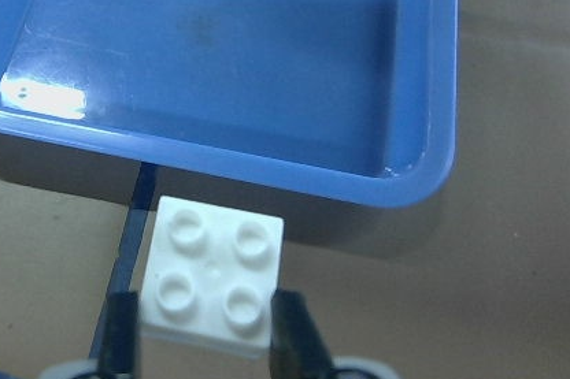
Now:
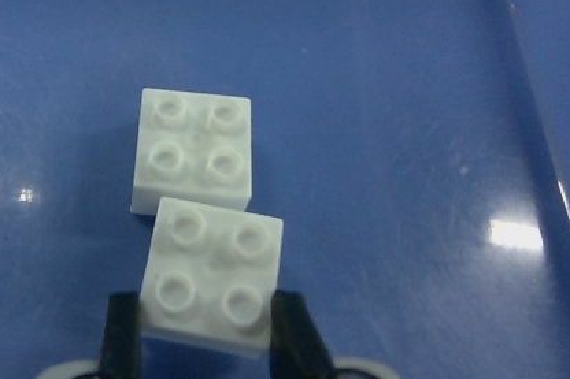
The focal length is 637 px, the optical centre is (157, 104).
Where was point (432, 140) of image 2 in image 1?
out of view
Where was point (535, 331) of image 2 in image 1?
[361, 9]
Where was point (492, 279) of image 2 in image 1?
out of view
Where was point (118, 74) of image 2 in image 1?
out of view
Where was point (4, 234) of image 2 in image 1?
out of view
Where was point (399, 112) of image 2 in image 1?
out of view
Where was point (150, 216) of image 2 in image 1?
out of view
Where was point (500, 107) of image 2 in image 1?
out of view
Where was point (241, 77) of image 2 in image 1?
out of view
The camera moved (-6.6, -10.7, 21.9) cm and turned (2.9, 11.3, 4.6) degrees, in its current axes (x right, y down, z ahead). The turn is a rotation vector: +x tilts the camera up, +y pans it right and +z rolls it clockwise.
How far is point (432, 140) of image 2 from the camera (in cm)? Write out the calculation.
Same point in image 1: out of view, so can't triangulate
Depth ≈ 20.8 cm
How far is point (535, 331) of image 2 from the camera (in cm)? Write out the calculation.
Same point in image 1: (361, 9)
Lens distortion: small
With the camera's turn undone = (361, 9) rotated by (-2.9, -11.3, -4.6) degrees = (222, 35)
Disparity in x = 222 − 535 = -313 px
Pixels from centre = 222 − 157 = 65 px
Depth = (focal length × move right − pixels from centre × move ahead) ÷ disparity = (637 × (-6.6) − 65 × 21.9) ÷ (-313) = (-4204.2 − 1423.5) ÷ (-313) = -5627.7 ÷ (-313) = 18.0 cm
